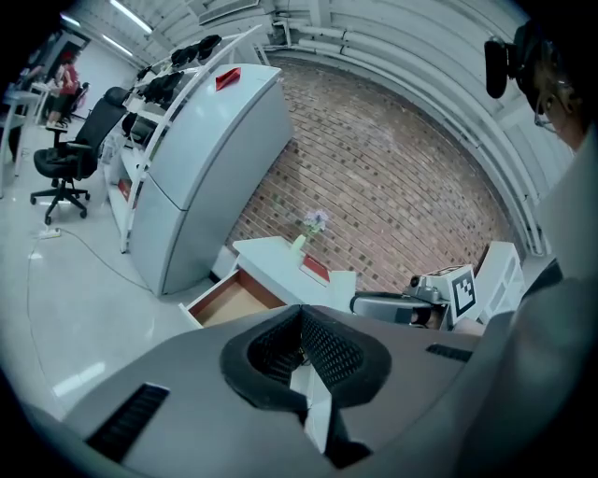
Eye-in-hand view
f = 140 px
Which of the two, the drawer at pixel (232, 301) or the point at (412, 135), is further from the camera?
the point at (412, 135)

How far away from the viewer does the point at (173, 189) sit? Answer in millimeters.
about 578 millimeters

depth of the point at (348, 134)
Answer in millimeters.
about 1036 millimeters

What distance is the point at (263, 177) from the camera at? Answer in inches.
about 46 inches

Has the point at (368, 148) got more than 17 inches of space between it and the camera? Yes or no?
yes

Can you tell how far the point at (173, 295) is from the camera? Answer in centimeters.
about 83 centimeters

